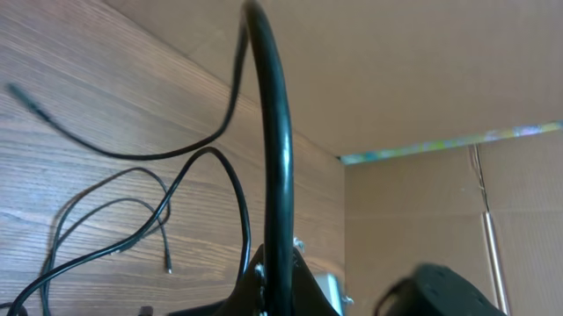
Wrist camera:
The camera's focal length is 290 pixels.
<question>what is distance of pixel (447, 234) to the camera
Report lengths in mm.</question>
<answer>846 mm</answer>
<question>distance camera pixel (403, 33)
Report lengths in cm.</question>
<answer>52.8 cm</answer>
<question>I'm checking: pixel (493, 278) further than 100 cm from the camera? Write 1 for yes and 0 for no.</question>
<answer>0</answer>
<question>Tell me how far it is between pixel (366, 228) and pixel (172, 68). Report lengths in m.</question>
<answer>0.797 m</answer>
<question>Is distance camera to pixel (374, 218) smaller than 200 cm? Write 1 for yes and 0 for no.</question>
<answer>1</answer>
